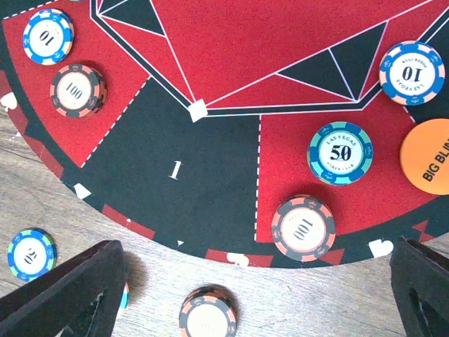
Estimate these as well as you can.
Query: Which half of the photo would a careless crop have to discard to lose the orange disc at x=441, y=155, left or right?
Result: right
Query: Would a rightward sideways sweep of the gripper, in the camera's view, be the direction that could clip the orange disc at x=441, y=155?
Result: yes
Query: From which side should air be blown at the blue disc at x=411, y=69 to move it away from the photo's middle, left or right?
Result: left
